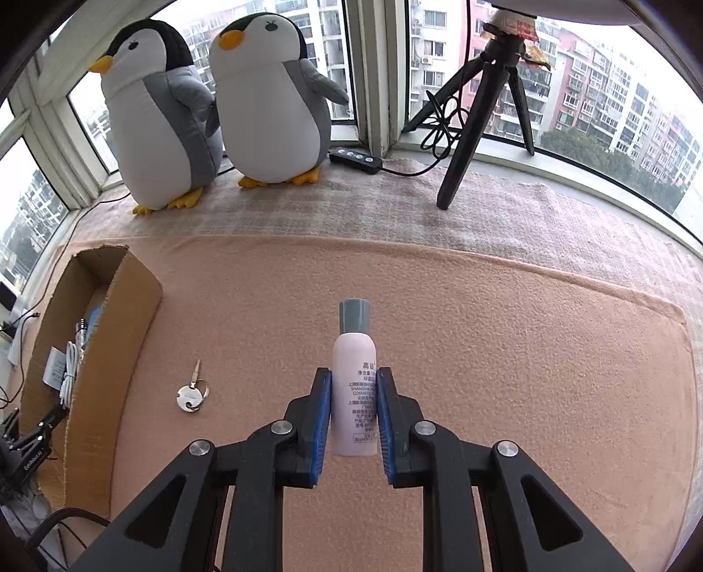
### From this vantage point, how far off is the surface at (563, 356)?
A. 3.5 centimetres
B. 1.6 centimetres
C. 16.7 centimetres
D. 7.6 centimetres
C.

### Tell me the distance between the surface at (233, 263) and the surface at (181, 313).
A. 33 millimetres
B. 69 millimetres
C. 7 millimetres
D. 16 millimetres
B.

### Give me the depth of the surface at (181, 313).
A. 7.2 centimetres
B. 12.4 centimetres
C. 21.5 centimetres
C.

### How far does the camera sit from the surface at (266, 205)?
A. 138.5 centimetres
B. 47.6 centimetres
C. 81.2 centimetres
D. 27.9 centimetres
D.

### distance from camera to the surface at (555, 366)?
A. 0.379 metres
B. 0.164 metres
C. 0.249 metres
B.

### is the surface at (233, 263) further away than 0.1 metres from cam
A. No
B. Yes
B.

